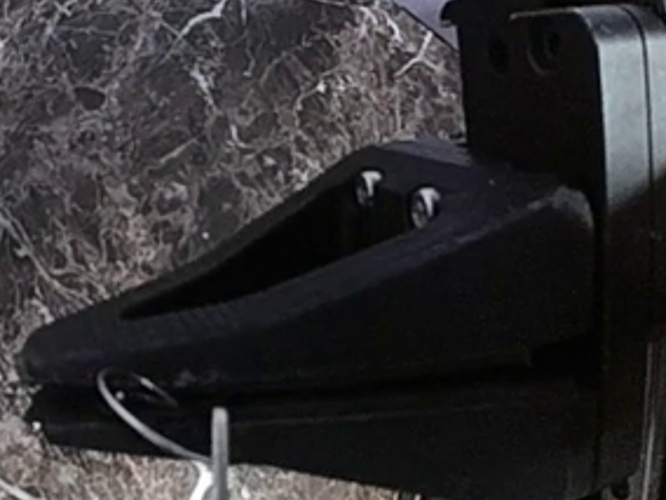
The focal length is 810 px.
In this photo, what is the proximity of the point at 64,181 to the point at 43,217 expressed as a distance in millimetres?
24

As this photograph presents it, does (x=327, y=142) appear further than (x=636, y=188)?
Yes

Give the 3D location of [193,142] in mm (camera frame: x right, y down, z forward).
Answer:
(-76, -59, 432)

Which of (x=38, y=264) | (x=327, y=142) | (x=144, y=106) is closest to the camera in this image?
(x=38, y=264)

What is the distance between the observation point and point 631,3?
4.17 inches

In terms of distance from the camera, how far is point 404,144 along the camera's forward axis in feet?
0.475

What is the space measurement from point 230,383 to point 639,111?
6.6 centimetres

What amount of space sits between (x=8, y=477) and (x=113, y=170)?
6.58 inches

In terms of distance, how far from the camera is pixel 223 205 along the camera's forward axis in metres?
0.423

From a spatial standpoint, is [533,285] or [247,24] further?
[247,24]

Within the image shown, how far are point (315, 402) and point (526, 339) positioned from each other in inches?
1.17

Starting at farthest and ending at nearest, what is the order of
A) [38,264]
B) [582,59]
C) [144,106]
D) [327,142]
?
[327,142] → [144,106] → [38,264] → [582,59]

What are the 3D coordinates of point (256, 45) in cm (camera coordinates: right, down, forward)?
(-4.8, -13.1, 50.5)

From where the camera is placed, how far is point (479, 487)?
0.112m

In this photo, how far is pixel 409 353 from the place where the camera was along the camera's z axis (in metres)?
0.105

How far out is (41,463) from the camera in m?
0.299

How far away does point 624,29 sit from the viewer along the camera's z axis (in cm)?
10.0

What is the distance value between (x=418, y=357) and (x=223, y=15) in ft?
1.433

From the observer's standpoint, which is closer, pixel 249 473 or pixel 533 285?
pixel 533 285

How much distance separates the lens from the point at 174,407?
10.8 cm

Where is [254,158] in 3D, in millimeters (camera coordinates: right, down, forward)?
(-45, -52, 454)

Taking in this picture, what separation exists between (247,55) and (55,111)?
15.0cm

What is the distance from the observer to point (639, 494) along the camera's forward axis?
0.419 ft
